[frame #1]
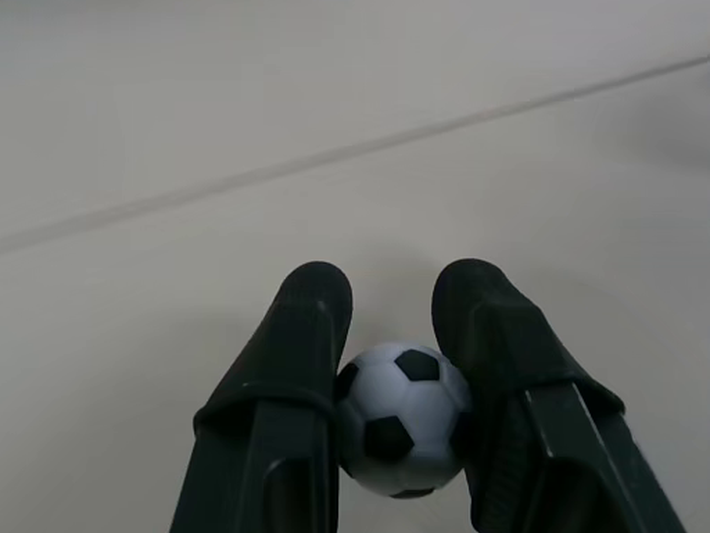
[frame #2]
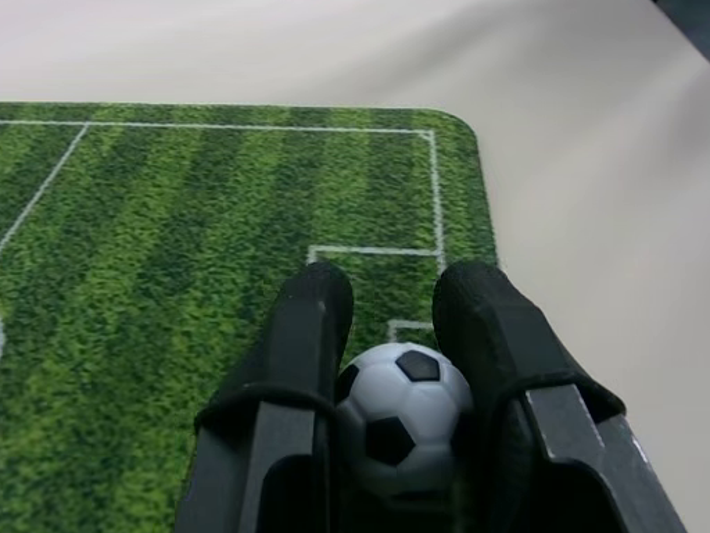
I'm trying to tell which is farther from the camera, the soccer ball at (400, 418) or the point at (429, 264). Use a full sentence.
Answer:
Between the soccer ball at (400, 418) and the point at (429, 264), the one lying at greater depth is the point at (429, 264).
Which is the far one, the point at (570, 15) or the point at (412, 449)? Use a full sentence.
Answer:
Of the point at (570, 15) and the point at (412, 449), the one farther from the camera is the point at (570, 15).
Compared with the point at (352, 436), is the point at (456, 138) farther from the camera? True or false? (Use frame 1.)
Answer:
true
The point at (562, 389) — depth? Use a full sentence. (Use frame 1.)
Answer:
From the lens, the point at (562, 389) is about 6.2 centimeters away.
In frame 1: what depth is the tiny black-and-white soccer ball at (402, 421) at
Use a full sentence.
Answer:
The depth of the tiny black-and-white soccer ball at (402, 421) is 7.0 centimeters.
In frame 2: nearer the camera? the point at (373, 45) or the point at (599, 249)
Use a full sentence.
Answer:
For the point at (373, 45) versus the point at (599, 249), closer to the camera is the point at (599, 249).
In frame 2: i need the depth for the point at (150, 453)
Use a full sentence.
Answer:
The photo places the point at (150, 453) at a depth of 9.8 centimeters.
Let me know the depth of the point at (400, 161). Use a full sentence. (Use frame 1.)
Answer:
Relative to the camera, the point at (400, 161) sits at a depth of 16.8 centimeters.
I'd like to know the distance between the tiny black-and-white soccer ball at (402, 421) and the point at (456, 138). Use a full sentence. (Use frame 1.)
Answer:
The segment joining the tiny black-and-white soccer ball at (402, 421) and the point at (456, 138) has a length of 12.4 centimeters.
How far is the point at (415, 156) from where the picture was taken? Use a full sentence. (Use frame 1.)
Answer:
The estimated depth of the point at (415, 156) from the camera is 16.9 centimeters.
